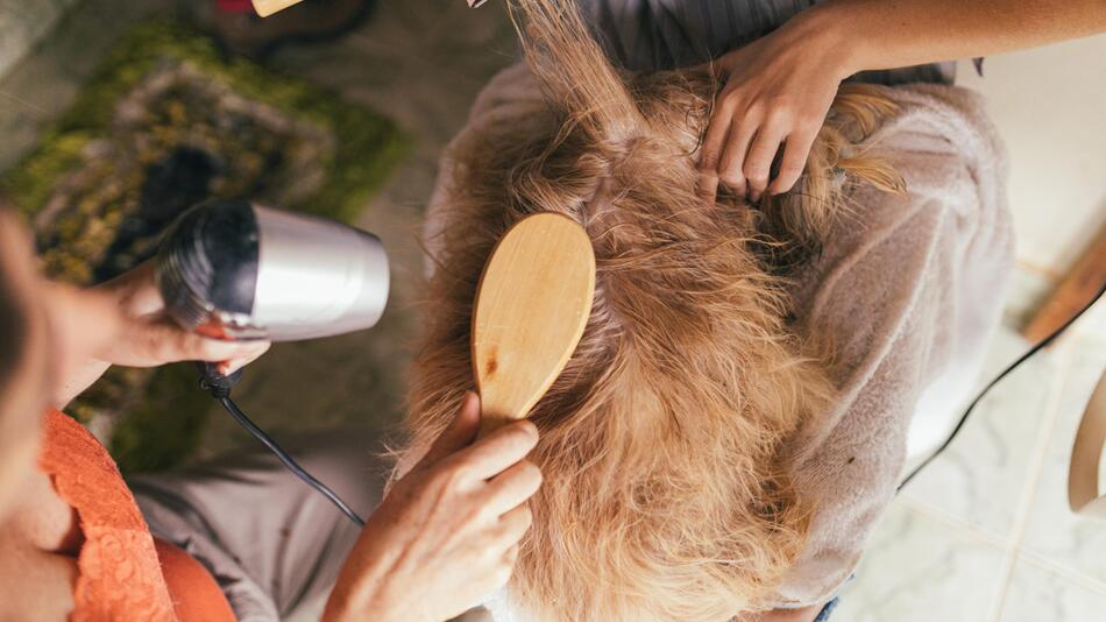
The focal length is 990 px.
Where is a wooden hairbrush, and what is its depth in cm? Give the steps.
Pixel: (530, 313)
Edges: (483, 435), (560, 216)
Size in pixels = √((560 - 483)² + (435 - 216)²) = 232 px
Physical size ≈ 14.5 cm
Depth = focal length × physical size / size in pixels = 990 × 14.5 / 232 = 61.9 cm
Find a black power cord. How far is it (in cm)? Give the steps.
Pixel: (260, 435)
Edges: (201, 368), (363, 525)
Size in pixels = √((363 - 201)² + (525 - 368)²) = 226 px
Physical size ≈ 17.6 cm
Depth = focal length × physical size / size in pixels = 990 × 17.6 / 226 = 77.1 cm
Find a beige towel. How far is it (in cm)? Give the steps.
Pixel: (872, 302)
Edges: (853, 567), (886, 87)
Size in pixels = √((886 - 853)² + (567 - 87)²) = 481 px
Physical size ≈ 36.8 cm
Depth = focal length × physical size / size in pixels = 990 × 36.8 / 481 = 75.7 cm
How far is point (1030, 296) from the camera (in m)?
1.179
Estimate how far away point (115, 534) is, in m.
0.696
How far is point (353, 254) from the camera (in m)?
0.604
